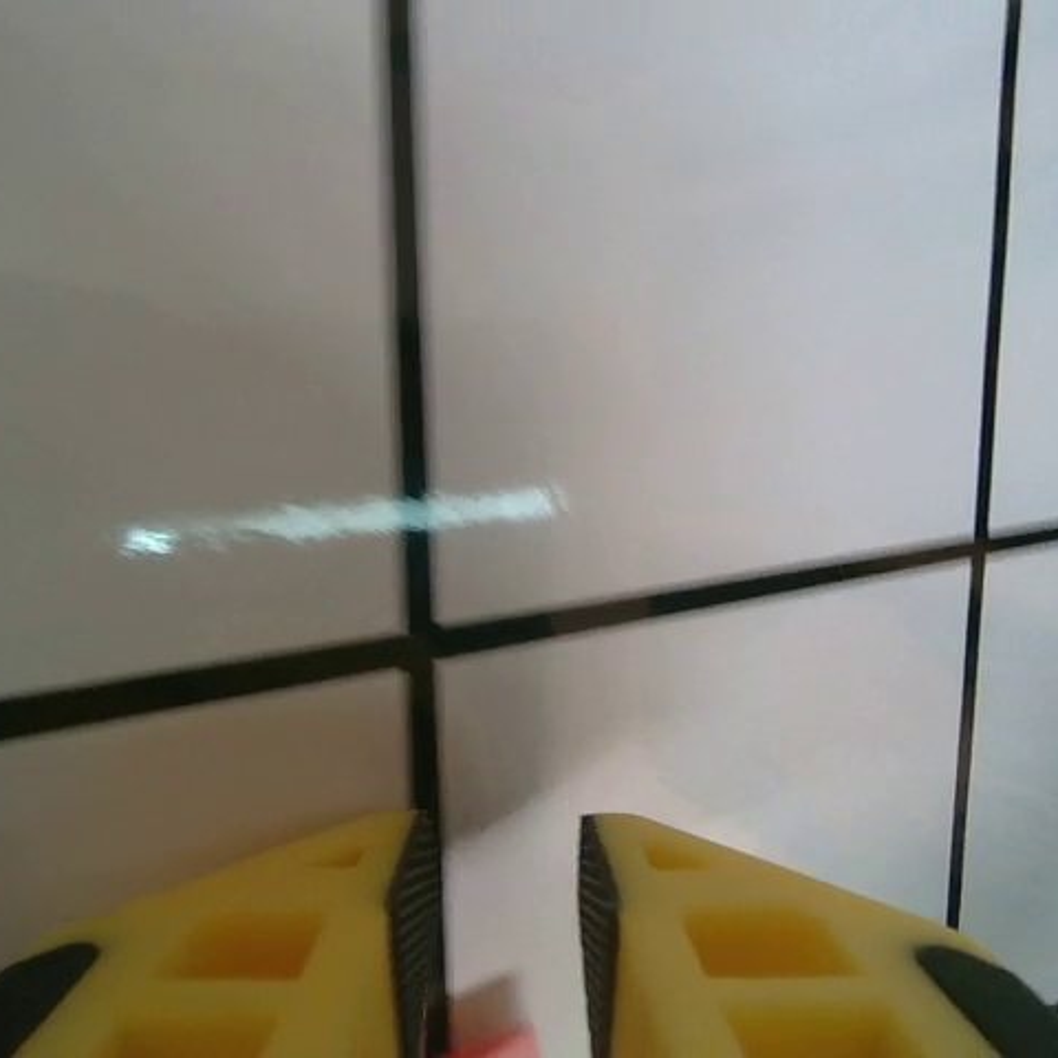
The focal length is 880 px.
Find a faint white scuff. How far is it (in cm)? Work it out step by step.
Location: (373, 516)
Edge pixels: (119, 542), (562, 498)
Span in pixels = √((562 - 119)² + (542 - 498)²) = 445 px
Actual span ≈ 4.7 cm
Depth = focal length · actual span / span in pixels = 880 · 4.7 / 445 = 9.3 cm
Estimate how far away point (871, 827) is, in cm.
13.7
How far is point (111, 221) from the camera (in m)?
0.074
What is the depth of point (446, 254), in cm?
8.9
